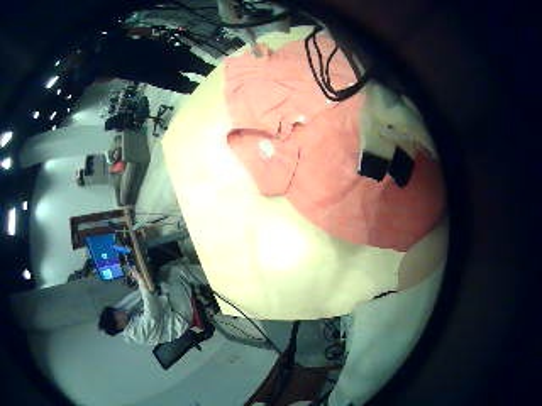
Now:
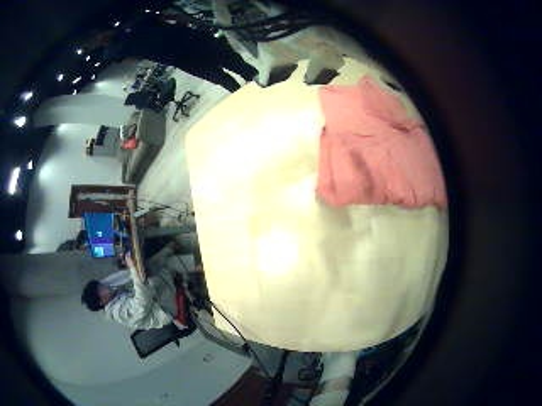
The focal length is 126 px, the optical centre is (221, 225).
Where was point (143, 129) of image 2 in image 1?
[127, 150]
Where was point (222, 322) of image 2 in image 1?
[229, 309]
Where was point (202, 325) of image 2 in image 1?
[221, 327]
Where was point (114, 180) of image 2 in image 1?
[110, 205]
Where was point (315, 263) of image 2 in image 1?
[292, 214]
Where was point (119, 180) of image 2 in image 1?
[115, 204]
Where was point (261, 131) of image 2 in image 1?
[217, 118]
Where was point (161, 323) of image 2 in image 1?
[180, 332]
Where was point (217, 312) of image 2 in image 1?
[222, 300]
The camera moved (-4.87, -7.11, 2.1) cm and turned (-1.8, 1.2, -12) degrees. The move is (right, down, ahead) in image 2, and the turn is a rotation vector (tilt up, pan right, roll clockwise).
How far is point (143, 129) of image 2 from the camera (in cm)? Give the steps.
Same point in image 1: (127, 150)
Lens distortion: too large to triangulate
Depth ≈ 188.7 cm
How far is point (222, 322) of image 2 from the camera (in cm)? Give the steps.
Same point in image 1: (229, 309)
Lens distortion: too large to triangulate
Depth ≈ 37.0 cm
